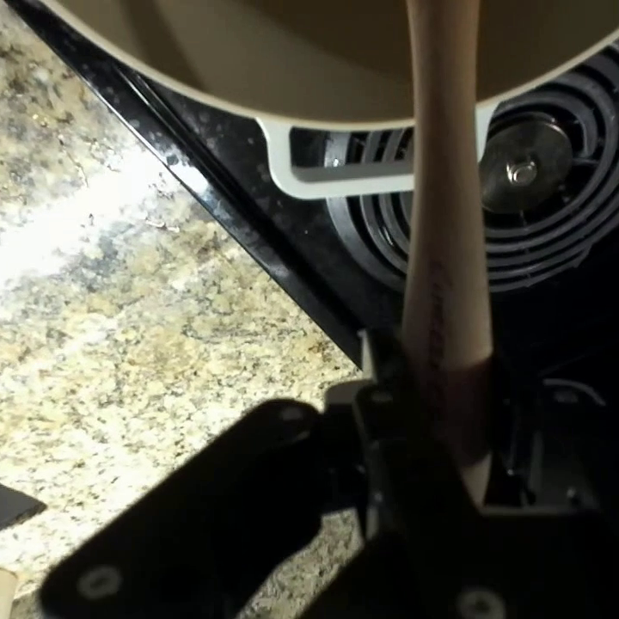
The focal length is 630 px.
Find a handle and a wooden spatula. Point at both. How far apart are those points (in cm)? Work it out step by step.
Handle: pixel (352, 179), depth ≈ 23.3 cm
Wooden spatula: pixel (448, 316), depth ≈ 14.9 cm
Offset in the image plane ≈ 5.4 cm
Depth offset = 23.3 - 14.9 = 8.4 cm
Straight-line distance = √(offset in the image plane² + depth offset²) = √(5.4² + 8.4²) = 10.0 cm
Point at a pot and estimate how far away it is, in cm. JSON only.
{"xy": [291, 63], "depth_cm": 22.6}
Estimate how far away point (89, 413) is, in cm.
57.2
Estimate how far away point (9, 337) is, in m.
0.493
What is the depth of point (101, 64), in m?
0.297
